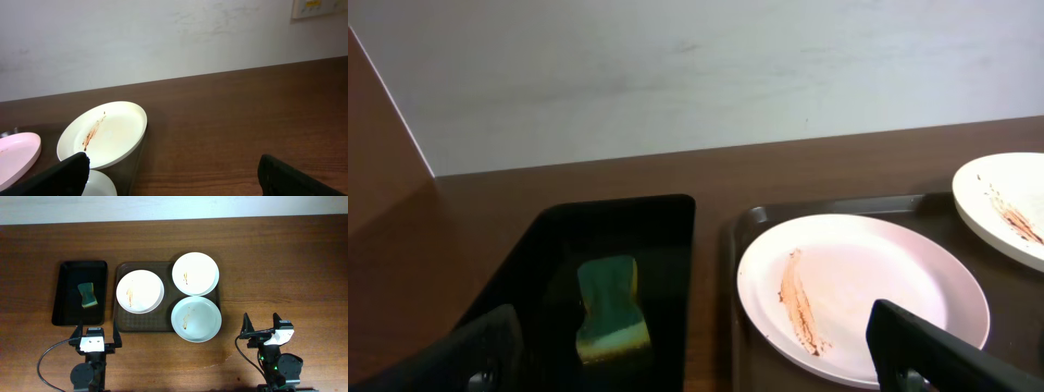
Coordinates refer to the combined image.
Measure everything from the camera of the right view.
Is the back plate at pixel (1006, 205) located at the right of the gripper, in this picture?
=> Yes
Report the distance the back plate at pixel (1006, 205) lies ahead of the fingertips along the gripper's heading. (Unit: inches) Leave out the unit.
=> 9.9
